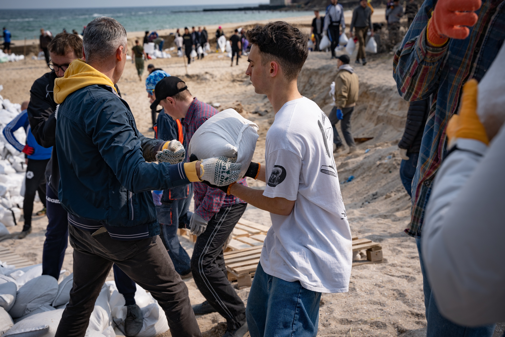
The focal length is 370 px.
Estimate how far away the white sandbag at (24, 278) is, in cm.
333.4
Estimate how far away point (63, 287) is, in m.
3.02
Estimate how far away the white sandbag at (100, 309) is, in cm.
280.7
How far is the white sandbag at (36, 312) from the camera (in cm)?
282.8
